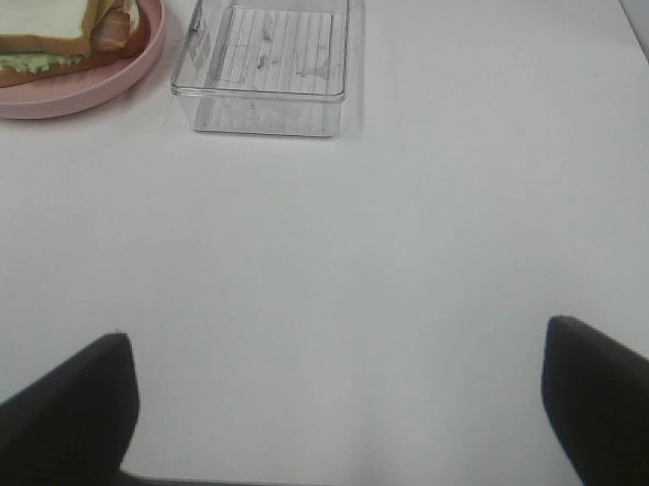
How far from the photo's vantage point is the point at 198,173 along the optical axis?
16.68 inches

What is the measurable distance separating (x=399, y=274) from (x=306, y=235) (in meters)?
0.072

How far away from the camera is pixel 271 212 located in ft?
1.325

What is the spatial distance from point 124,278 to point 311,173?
0.509ft

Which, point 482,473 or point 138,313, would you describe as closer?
point 482,473

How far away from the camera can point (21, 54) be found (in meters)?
0.459

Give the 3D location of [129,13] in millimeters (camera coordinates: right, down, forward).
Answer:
(-175, -206, 491)

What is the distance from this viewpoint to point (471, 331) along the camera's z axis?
35.4 centimetres

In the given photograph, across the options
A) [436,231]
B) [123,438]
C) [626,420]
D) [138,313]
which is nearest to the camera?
[626,420]

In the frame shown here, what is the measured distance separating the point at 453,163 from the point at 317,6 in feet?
0.766

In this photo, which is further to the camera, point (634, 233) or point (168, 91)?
point (168, 91)

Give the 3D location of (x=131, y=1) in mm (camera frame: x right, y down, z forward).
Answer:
(-176, -221, 501)

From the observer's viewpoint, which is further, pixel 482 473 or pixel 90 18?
pixel 90 18

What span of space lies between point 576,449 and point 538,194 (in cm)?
33.5

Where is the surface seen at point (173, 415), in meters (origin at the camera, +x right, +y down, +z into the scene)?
(-0.087, 0.099, 0.325)

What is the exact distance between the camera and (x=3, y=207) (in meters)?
0.404

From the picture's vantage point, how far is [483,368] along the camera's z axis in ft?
1.119

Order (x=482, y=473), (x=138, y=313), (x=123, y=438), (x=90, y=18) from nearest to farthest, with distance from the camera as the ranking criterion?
(x=123, y=438)
(x=482, y=473)
(x=138, y=313)
(x=90, y=18)

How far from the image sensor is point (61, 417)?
9.2 cm

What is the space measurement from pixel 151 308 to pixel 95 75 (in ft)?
0.780

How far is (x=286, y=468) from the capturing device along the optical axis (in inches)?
12.20

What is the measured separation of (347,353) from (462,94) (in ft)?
0.854

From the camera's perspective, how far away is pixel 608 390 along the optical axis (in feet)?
0.317
